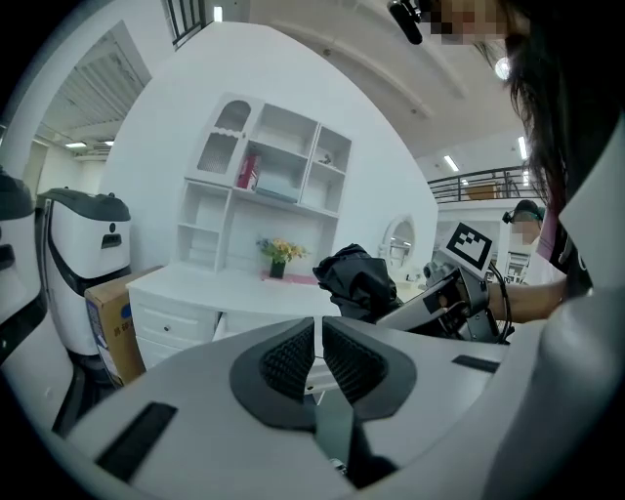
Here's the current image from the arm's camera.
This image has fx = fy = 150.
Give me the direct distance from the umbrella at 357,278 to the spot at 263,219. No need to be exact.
Straight line: 101 cm.
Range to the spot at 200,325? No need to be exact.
It's about 45 cm away.
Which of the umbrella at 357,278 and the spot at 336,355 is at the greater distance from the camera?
I think the umbrella at 357,278.
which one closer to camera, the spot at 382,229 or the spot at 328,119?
The spot at 328,119, by the look of it.
